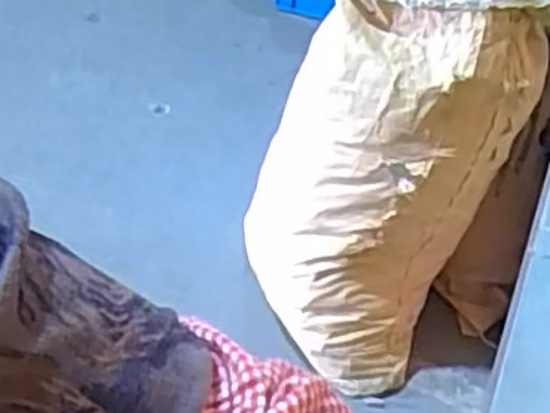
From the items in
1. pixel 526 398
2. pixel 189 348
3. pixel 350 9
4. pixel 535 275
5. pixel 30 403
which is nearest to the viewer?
pixel 30 403

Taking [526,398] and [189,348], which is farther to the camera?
[526,398]

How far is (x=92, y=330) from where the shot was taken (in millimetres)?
277

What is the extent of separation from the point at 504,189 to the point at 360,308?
35.3cm

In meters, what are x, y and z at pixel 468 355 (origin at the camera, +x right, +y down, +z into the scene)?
(0.335, 0.259, 1.583)

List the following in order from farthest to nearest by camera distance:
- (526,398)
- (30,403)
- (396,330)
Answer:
(396,330) → (526,398) → (30,403)

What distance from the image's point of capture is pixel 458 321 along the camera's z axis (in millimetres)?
1602

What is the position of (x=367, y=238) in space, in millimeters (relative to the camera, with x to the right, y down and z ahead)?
(134, 46, 1308)

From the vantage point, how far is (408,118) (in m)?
1.207

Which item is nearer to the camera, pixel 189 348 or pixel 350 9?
pixel 189 348

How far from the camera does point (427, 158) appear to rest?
1.246m

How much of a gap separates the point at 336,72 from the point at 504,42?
0.734 ft

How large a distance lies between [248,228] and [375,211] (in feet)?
1.129

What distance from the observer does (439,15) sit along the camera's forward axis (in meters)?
1.199

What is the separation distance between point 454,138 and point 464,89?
0.070 m

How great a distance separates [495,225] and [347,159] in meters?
0.419

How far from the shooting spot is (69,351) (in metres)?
0.268

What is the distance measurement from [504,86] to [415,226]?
0.239 metres

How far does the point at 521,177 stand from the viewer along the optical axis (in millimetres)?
1525

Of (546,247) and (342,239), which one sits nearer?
(546,247)

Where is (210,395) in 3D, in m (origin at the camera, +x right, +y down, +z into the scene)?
(-0.023, 0.066, 0.312)

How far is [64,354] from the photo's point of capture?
26.6 cm

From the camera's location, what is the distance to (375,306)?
1384mm
